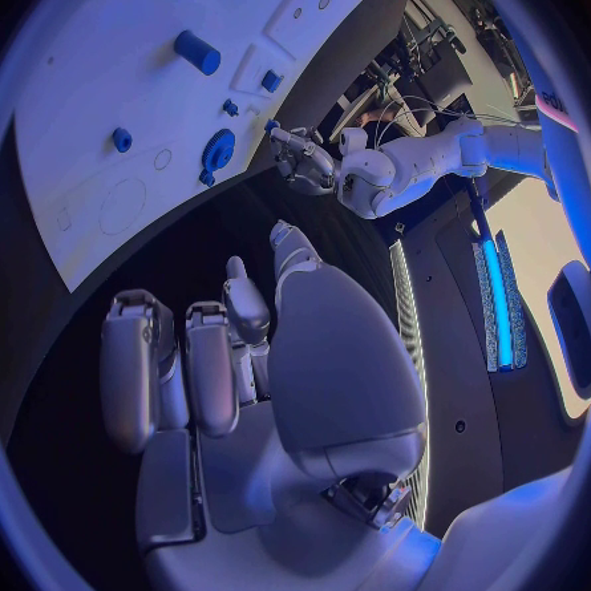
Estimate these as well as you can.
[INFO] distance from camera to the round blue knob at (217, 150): 20.9 cm
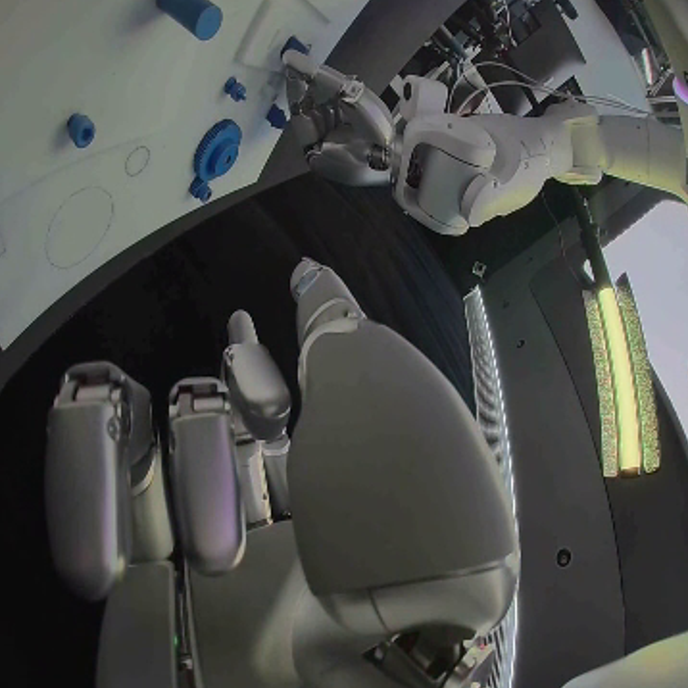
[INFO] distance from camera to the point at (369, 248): 149.3 cm
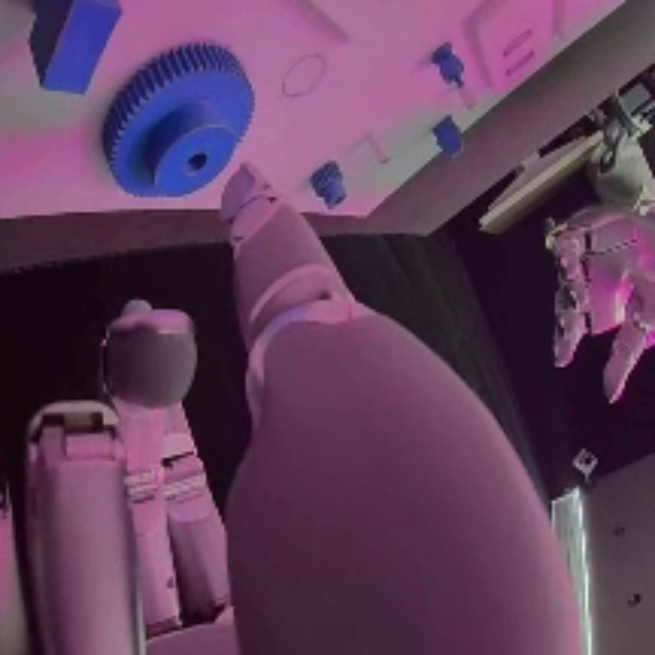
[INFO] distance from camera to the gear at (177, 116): 12.8 cm
